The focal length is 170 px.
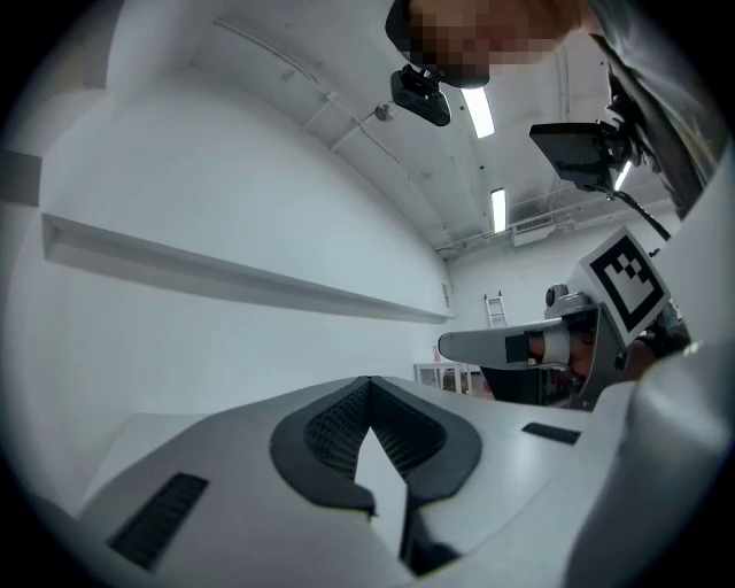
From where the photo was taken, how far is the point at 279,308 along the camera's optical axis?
1015 millimetres

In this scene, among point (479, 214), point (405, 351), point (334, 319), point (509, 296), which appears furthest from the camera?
point (509, 296)

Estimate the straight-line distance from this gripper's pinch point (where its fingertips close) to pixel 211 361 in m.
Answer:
0.987

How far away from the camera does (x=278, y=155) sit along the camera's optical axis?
102.3cm

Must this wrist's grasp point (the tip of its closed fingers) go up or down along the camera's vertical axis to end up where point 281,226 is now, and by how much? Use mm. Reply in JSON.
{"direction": "up", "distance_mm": 465}

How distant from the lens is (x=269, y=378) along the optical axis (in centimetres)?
85.2

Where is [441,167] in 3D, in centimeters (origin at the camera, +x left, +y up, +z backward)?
(-105.8, 180.8, -204.7)

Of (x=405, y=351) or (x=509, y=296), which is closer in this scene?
(x=405, y=351)

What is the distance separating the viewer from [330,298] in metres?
1.353

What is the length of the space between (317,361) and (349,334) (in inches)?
14.75

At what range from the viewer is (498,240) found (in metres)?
3.580

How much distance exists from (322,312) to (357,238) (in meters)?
0.773

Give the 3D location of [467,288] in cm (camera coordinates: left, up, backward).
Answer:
(-251.0, 11.0, -398.1)

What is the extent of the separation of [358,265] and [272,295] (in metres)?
0.754

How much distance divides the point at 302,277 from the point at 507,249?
15.356ft

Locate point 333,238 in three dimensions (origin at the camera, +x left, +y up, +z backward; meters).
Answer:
(0.268, 0.435, -1.319)

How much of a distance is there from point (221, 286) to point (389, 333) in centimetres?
158.2

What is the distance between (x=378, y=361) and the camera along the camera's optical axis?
161.7cm

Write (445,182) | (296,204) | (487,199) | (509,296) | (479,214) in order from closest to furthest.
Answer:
(296,204)
(445,182)
(487,199)
(479,214)
(509,296)

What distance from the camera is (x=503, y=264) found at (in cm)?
354.1

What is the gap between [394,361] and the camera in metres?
1.824

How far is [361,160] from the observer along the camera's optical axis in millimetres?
1777

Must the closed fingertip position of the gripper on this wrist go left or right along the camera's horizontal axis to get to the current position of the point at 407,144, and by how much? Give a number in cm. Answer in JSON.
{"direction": "right", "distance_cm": 48.1}

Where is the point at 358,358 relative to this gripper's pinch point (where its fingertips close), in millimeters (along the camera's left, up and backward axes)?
(82, -511, -1318)

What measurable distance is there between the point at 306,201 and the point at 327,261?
0.491 metres

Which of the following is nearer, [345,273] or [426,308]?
[345,273]

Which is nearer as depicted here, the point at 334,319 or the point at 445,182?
the point at 334,319
